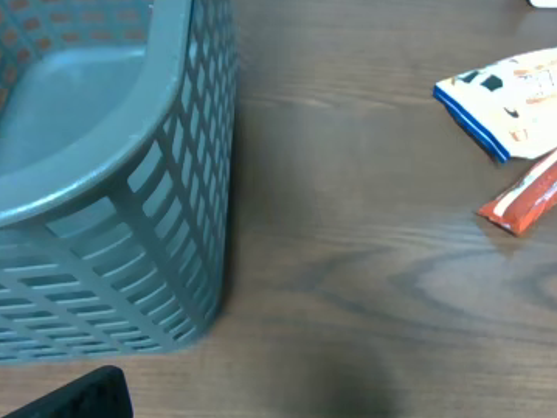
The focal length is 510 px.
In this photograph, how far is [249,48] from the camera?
2.075ft

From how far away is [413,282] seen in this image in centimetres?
43.6

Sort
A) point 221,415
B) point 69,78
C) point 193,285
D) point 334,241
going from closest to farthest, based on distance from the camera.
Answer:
point 193,285 → point 221,415 → point 334,241 → point 69,78

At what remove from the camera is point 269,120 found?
22.15 inches

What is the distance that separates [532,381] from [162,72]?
35.5 cm

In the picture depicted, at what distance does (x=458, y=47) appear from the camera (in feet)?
1.961

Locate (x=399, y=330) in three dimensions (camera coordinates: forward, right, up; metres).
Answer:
(0.414, 0.102, -0.103)

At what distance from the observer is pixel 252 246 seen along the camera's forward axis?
478mm

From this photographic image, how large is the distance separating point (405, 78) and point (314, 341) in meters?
0.329

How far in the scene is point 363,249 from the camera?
46.1 centimetres

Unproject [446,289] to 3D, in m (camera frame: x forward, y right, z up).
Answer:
(0.428, 0.148, -0.072)

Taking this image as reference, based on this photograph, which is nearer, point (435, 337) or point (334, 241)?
point (435, 337)

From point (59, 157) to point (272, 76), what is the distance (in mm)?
436

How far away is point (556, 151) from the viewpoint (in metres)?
0.464

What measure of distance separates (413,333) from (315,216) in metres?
0.145

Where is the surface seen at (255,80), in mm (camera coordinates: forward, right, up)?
(601, -25, 149)

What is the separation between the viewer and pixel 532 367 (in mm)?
381

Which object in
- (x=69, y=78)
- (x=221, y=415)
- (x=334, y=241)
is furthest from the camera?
(x=69, y=78)

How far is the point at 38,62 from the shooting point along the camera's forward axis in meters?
0.627

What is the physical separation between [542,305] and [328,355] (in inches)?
7.56

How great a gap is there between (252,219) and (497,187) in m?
0.245

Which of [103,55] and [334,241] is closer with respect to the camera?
[334,241]

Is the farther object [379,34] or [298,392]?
[379,34]
